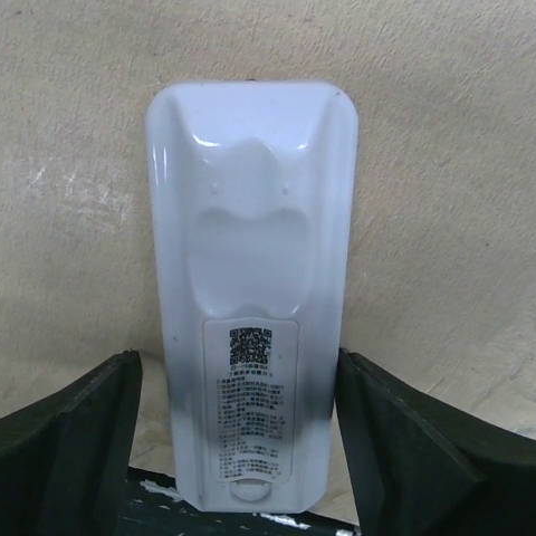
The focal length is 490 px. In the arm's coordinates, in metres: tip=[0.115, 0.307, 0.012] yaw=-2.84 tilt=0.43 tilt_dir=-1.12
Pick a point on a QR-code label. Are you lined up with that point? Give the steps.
QR-code label: at (249, 337)
Where the gripper would land: (237, 360)
Error right in the image ≈ 0.005 m
Error up in the image ≈ 0.018 m
Image right, in the arm's axes = (cos(yaw), sin(yaw)) = (cos(-2.84), sin(-2.84)) = (-0.955, -0.297)
Image up, in the arm's axes = (-sin(yaw), cos(yaw)) = (0.297, -0.955)
Move = error right * image right + error up * image up = 0.005 * (-0.955, -0.297) + 0.018 * (0.297, -0.955) = (0.001, -0.019) m
Goal = tip + move = (0.115, 0.307) + (0.001, -0.019) = (0.116, 0.288) m
Length of the move = sqrt(0.001^2 + (-0.019)^2) = 0.019 m
Lined up (within 0.02 m)? 0.019 < 0.02, so yes
